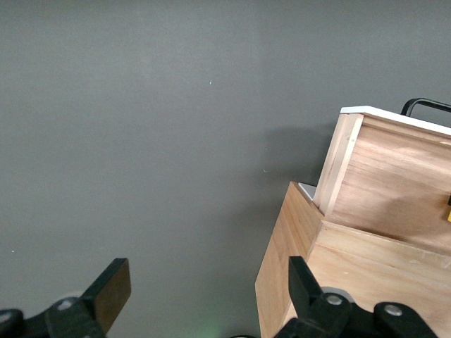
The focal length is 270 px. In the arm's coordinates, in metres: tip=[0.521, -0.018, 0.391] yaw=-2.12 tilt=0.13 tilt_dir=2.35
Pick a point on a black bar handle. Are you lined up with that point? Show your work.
Black bar handle: at (426, 102)
Spot straight below the gripper: (228, 160)
Offset right in the image ≈ 0.288 m
Offset up in the image ≈ 0.106 m
Image right, in the arm's axes = (cos(yaw), sin(yaw)) = (cos(-2.12), sin(-2.12)) = (-0.522, -0.853)
Image up, in the arm's axes = (-sin(yaw), cos(yaw)) = (0.853, -0.522)
Move = offset right · image right + offset up · image up = 0.288 · (-0.522, -0.853) + 0.106 · (0.853, -0.522) = (-0.060, -0.301) m
Goal = tip + move = (0.521, -0.018) + (-0.060, -0.301) = (0.461, -0.319) m
Length of the move = √((-0.060)² + (-0.301)²) = 0.307 m
Lined up (within 0.02 m)? 0.307 ≥ 0.02, so no
